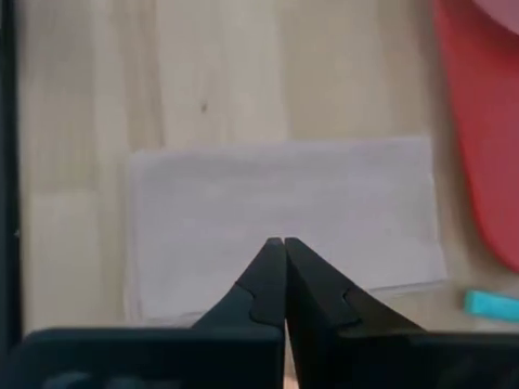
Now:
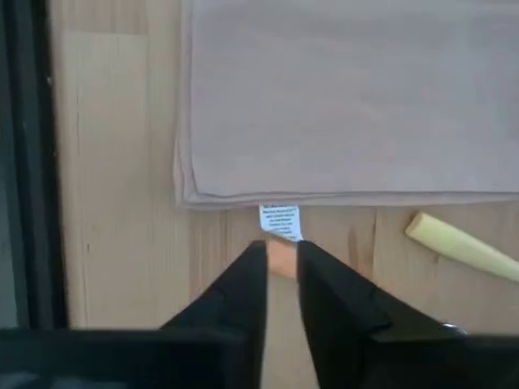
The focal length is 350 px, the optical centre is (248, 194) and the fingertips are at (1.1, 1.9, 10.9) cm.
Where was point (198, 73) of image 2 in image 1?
[141, 215]
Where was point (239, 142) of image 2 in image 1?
[179, 266]
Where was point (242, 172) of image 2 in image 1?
[182, 292]
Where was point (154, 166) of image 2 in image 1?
[107, 295]
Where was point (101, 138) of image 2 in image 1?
[60, 276]
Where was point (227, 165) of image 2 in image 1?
[169, 286]
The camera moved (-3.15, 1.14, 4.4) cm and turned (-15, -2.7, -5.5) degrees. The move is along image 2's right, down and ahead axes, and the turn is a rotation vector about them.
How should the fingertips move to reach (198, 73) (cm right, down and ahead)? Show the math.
In image 1: (141, 215)
Lens distortion: small
With the camera's turn undone = (141, 215) rotated by (15, 2.7, 5.5) degrees = (160, 113)
Disparity in y = 113 - 73 = 40 px
Pixels from centre = 113 - 194 = -81 px
Depth = (focal length * move down - pixels from centre * move ahead) / disparity = (350 * 1.14 - (-81) * 4.4) / 40 = (399 - (-356.4)) / 40 = 755.4 / 40 = 18.9 cm
Right of the camera = (x - centre x) * depth / focal length = (198 - 248) * 18.9 / 350 = -2.7 cm
Down from the camera = (y - centre y) * depth / focal length = (73 - 194) * 18.9 / 350 = -6.5 cm
From the fingertips = (right, down, depth) - fingertips = (-2.7, -6.5, 18.9) - (1.1, 1.9, 10.9) = (-3.8, -8.4, 8.0) cm
Between the fingers? no
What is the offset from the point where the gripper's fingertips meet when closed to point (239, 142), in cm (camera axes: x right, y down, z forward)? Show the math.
In image 1: (179, 266)
Lens distortion: small
With the camera's turn undone = (179, 266) rotated by (15, 2.7, 5.5) degrees = (195, 167)
Disparity in x = 195 - 239 = -44 px
Pixels from centre = 195 - 248 = -53 px
Depth = (focal length * move right - pixels from centre * move ahead) / disparity = (350 * (-3.15) - (-53) * 4.4) / (-44) = (-1102.5 - (-233.2)) / (-44) = -869.3 / (-44) = 19.8 cm
Right of the camera = (x - centre x) * depth / focal length = (239 - 248) * 19.8 / 350 = -0.5 cm
Down from the camera = (y - centre y) * depth / focal length = (142 - 194) * 19.8 / 350 = -2.9 cm
From the fingertips = (right, down, depth) - fingertips = (-0.5, -2.9, 19.8) - (1.1, 1.9, 10.9) = (-1.6, -4.8, 8.9) cm
Between the fingers? no
